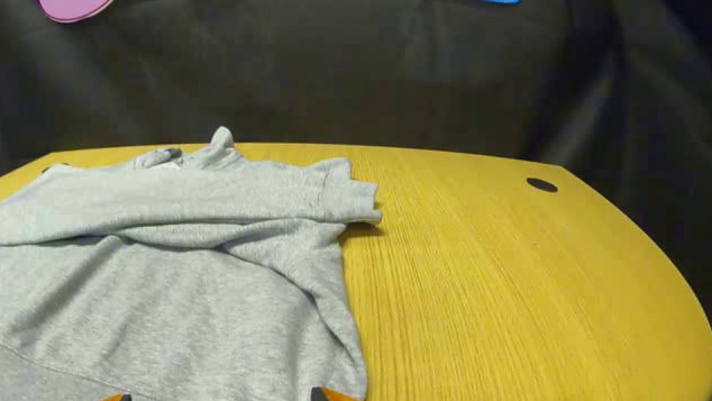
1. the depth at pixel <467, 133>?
0.662 metres
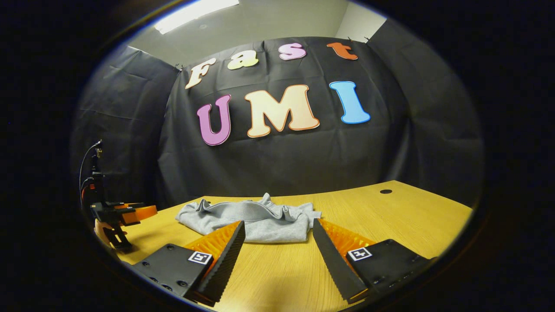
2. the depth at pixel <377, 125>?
0.562 metres
